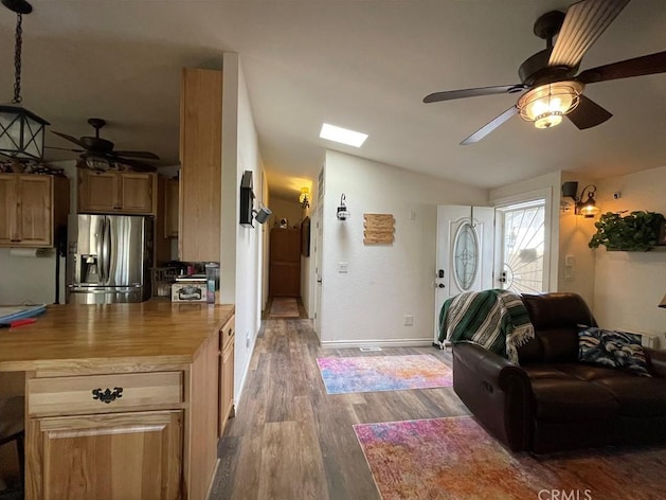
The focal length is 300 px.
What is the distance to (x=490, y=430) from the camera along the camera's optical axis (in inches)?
83.9

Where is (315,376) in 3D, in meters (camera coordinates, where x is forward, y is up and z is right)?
(3.19, -1.34, -0.19)

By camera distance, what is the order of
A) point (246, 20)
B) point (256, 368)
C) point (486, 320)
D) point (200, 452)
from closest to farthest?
point (200, 452)
point (246, 20)
point (486, 320)
point (256, 368)

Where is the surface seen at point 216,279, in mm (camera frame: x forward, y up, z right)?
(2389, -232, -919)

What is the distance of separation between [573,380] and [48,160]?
20.7ft

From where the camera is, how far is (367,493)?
1.65 m

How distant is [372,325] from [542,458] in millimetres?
2474

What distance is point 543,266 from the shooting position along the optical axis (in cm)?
359

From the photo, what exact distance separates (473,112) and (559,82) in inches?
45.2

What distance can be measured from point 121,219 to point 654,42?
191 inches

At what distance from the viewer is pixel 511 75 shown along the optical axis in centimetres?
203

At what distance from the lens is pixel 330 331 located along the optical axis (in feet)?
13.7

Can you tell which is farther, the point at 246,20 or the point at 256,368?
the point at 256,368

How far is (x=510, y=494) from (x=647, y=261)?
2.81m

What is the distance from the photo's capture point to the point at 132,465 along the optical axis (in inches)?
47.7

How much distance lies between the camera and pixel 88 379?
1170mm

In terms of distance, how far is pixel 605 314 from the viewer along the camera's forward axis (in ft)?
11.1

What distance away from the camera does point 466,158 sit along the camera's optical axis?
3556mm

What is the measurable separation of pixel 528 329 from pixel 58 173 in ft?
18.6

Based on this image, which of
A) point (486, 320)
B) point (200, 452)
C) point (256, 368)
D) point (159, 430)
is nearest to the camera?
point (159, 430)

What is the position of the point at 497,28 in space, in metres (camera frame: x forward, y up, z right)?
(1.66, 1.22, 0.90)

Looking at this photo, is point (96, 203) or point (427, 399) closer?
point (427, 399)

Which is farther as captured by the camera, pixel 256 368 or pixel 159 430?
pixel 256 368
